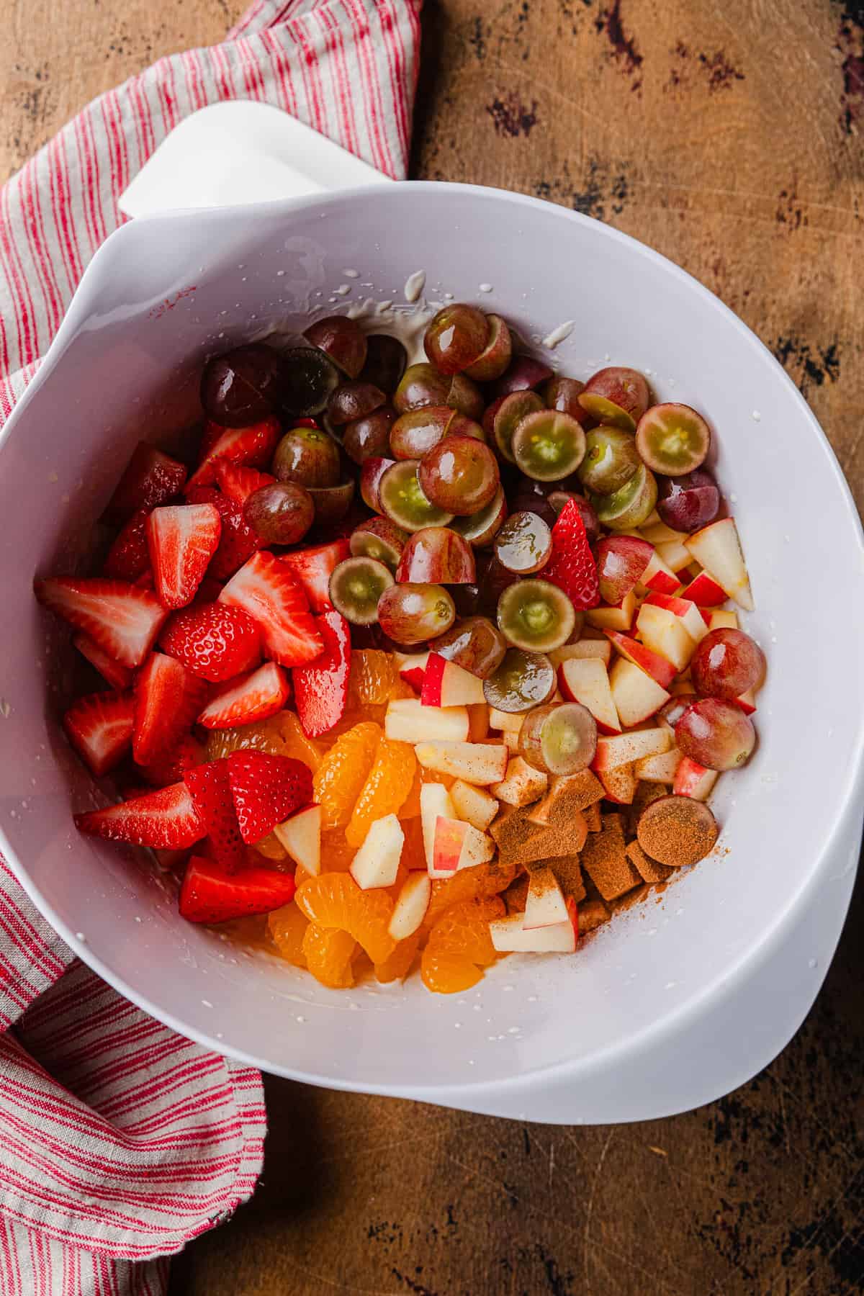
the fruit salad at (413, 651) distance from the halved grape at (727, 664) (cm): 8.6
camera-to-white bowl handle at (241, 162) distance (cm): 36.2
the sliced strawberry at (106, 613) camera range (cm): 33.1
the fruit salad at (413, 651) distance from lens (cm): 34.1
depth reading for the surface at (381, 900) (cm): 33.5
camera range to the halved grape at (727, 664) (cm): 33.1
